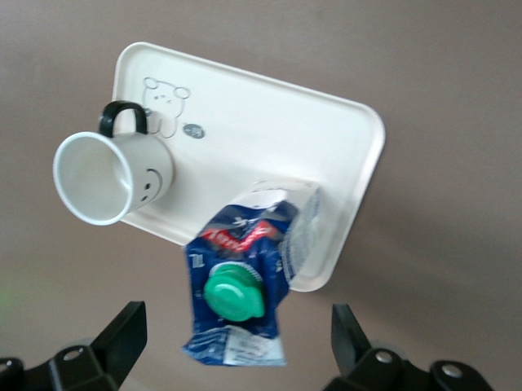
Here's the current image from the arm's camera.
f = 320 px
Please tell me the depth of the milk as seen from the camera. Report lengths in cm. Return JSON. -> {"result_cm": 17.2}
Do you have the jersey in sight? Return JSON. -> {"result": false}
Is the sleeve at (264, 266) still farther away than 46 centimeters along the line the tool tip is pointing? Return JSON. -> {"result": null}
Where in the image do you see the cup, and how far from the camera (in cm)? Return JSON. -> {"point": [115, 175], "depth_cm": 37.9}
